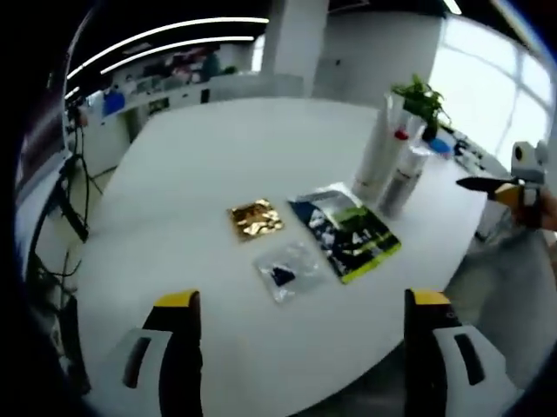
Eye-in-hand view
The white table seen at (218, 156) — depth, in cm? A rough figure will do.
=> 36 centimetres
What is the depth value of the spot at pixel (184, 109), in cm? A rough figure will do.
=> 70 centimetres
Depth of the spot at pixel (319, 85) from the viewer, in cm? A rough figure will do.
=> 271 centimetres
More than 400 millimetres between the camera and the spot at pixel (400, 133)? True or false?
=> false
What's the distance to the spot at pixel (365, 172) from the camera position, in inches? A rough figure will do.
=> 11 inches
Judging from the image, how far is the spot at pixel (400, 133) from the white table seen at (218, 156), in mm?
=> 352 millimetres
